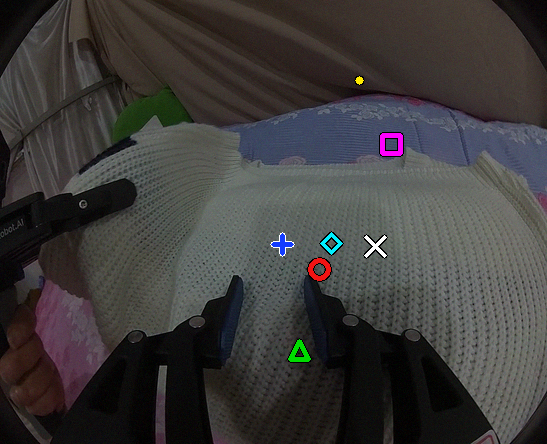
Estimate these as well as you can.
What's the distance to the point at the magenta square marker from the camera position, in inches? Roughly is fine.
around 9 inches

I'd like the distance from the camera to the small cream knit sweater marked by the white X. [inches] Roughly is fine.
around 4 inches

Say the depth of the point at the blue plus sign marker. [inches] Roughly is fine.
around 5 inches

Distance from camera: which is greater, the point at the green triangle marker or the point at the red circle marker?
the point at the red circle marker

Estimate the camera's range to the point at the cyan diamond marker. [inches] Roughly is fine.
around 5 inches

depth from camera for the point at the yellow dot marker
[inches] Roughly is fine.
around 13 inches

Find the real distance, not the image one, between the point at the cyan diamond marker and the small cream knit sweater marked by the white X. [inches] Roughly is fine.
around 1 inch

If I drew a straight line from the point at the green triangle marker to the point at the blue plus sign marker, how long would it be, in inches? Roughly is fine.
around 3 inches

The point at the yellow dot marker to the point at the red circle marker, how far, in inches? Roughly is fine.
around 16 inches

